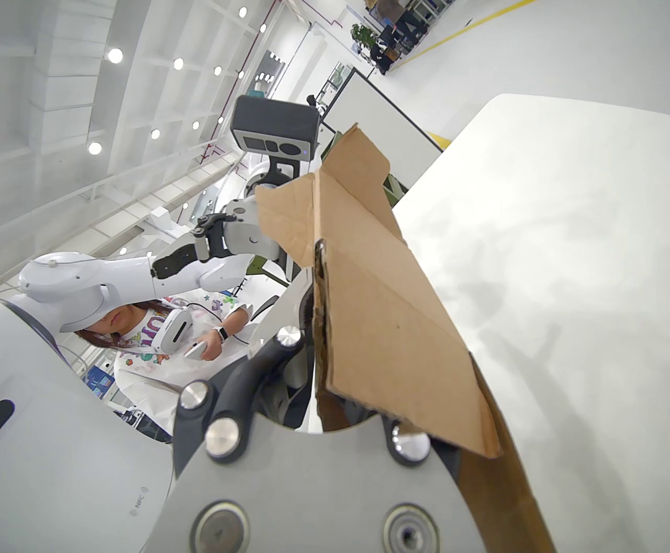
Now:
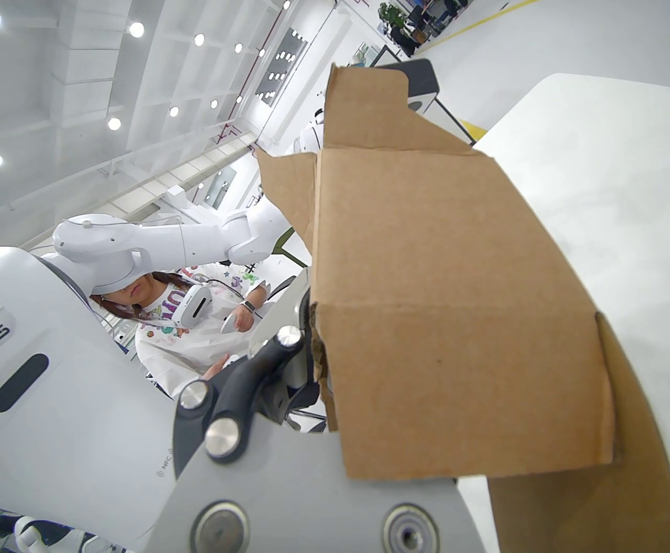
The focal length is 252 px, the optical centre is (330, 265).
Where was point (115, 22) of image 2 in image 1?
[93, 49]
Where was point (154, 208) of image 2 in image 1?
[137, 230]
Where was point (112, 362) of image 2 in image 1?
[82, 403]
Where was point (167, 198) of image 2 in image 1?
[151, 220]
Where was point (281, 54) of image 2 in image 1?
[260, 75]
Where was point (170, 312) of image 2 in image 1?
[150, 338]
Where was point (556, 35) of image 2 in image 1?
[518, 48]
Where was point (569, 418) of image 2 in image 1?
moved
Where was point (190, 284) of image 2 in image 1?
[170, 308]
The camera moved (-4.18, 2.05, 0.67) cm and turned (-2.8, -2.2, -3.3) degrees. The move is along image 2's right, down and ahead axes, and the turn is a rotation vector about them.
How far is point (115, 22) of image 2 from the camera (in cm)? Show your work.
Match in image 1: (93, 49)
Lens distortion: too large to triangulate
Estimated depth ≈ 319.9 cm
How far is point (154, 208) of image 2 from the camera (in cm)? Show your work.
Match in image 1: (137, 230)
Lens distortion: small
With the camera's turn undone = (137, 230) rotated by (2.8, 2.2, 3.3) degrees = (153, 208)
Parallax in x = 153 − 154 = -1 px, too small to triangulate
Estimated depth ≈ 524.4 cm
